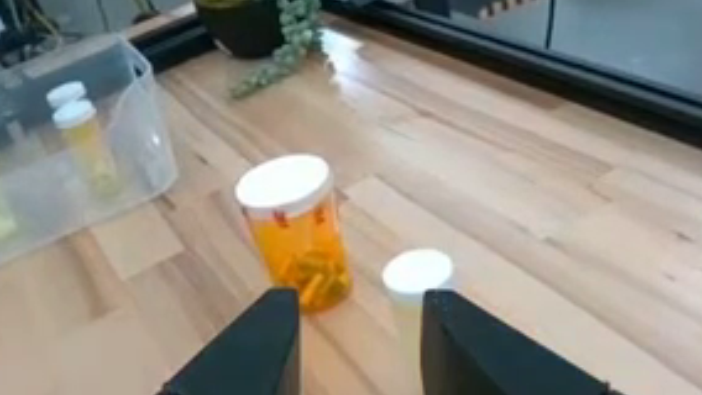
The range from the camera to pixel column 433, row 203 is 45.8 cm.
Pixel column 648, row 211 lies at roughly 41.0 cm from the camera.
From the viewpoint of this photo, pixel column 700, row 201 is 40.9 cm away.
Along the camera's viewing axis, pixel column 396, row 366 is 35.4 cm out.
